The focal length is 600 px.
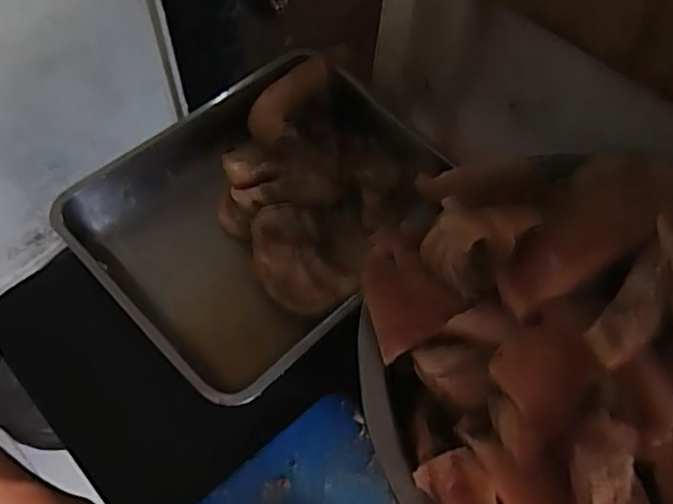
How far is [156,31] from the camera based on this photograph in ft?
4.777

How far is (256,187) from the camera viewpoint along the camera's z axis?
2.459 ft

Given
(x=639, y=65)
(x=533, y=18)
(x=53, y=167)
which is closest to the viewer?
(x=639, y=65)

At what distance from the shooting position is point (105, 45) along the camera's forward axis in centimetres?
128.9

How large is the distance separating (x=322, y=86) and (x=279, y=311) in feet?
1.022

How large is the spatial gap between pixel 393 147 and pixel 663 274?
408mm

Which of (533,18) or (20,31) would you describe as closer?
(533,18)

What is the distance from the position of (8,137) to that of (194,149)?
0.678 meters

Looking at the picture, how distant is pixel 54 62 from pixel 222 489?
3.234ft

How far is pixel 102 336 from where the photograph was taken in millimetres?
766

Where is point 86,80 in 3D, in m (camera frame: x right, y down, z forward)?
(-0.534, -0.366, 1.289)

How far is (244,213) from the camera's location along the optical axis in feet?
2.504

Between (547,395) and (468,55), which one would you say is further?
(468,55)

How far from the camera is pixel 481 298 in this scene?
546mm

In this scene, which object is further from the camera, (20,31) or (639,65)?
(20,31)

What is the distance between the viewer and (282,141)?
76.7cm

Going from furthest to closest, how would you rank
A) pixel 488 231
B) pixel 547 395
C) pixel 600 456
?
pixel 488 231 > pixel 547 395 > pixel 600 456

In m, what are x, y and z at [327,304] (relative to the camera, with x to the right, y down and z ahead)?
(-0.011, 0.060, 0.683)

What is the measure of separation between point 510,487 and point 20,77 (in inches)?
45.97

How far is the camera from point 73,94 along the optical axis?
50.25 inches

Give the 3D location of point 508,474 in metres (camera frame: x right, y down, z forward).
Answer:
(0.133, 0.172, 0.467)

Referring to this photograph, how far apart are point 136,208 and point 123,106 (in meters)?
0.721

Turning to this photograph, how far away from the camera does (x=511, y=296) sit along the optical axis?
1.629 feet
